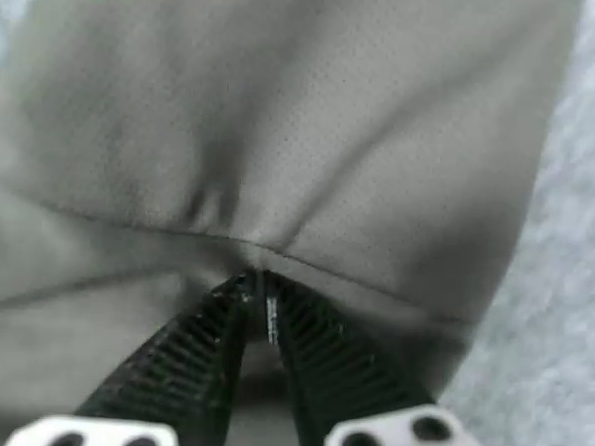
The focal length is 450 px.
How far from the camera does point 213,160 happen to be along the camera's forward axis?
10.3 centimetres

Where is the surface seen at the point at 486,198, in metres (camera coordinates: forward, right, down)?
(0.100, 0.041, -0.005)

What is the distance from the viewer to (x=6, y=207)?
0.108 m

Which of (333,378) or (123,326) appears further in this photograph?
(123,326)

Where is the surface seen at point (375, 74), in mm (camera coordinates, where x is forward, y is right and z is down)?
(92, 16, -30)

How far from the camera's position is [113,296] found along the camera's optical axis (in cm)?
12.1

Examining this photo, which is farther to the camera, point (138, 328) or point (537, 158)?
point (138, 328)

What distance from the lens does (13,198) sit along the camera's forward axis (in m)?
0.107

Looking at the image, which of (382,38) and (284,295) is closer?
(382,38)

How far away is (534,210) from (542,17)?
0.130ft

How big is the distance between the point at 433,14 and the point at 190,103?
51 millimetres

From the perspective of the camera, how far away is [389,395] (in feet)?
0.282

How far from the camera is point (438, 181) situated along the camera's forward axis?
3.92 inches

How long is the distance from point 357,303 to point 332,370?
1.03 inches

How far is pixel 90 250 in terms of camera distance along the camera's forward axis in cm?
11.5

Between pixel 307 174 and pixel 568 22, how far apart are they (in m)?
0.057

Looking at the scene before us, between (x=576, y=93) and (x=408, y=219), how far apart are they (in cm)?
4.1

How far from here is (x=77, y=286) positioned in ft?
0.392

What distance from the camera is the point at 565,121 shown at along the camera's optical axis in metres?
0.092

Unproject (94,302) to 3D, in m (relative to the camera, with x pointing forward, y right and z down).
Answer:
(0.122, -0.054, 0.021)
